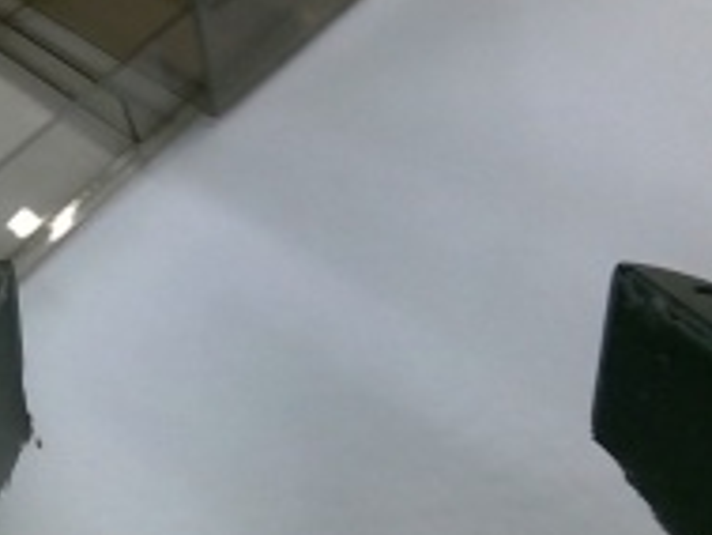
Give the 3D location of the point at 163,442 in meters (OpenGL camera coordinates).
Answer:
(-0.041, -0.038, -0.172)

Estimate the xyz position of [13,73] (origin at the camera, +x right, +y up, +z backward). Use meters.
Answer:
(-0.102, 0.058, -0.231)

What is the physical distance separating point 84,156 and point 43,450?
3.25 inches

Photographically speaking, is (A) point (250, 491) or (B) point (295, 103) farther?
(B) point (295, 103)

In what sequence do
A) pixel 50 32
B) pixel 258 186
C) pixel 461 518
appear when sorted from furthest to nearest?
pixel 50 32 → pixel 258 186 → pixel 461 518

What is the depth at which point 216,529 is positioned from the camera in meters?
0.162

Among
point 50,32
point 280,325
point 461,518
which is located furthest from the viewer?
point 50,32

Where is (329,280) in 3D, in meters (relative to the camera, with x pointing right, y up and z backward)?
(-0.007, -0.003, -0.195)

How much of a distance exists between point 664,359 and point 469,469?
88mm

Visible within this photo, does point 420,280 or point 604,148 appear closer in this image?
point 420,280

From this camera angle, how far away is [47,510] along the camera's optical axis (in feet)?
0.535

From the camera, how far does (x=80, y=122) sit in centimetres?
22.0

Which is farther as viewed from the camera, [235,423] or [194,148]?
[194,148]

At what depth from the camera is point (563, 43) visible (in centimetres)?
23.8

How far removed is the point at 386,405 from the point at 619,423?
83mm

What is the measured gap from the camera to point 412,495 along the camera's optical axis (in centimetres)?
16.7

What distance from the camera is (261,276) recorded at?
0.640 ft

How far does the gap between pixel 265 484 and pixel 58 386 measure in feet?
0.173

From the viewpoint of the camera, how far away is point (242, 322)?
0.188 metres

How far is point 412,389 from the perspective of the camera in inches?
7.09

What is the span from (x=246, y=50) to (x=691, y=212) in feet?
0.385

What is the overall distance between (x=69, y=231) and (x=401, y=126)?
0.300ft

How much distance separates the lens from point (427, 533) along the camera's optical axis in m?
0.164
